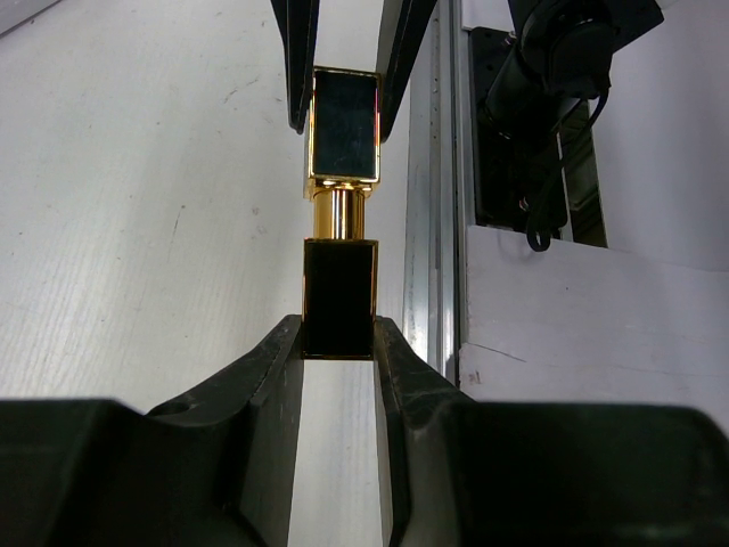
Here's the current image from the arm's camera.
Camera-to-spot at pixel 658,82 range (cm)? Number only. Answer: 42.9
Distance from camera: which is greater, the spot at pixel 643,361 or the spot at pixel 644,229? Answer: spot at pixel 644,229
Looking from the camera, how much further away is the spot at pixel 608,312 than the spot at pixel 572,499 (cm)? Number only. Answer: 29.2
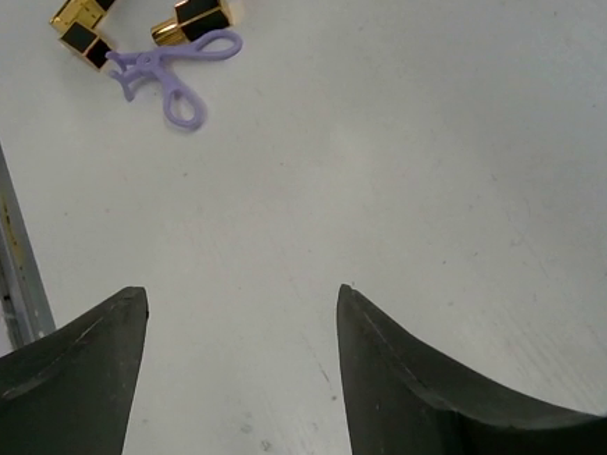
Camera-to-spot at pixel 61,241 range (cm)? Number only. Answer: 39.7
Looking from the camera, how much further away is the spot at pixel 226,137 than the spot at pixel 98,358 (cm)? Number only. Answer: 27.9
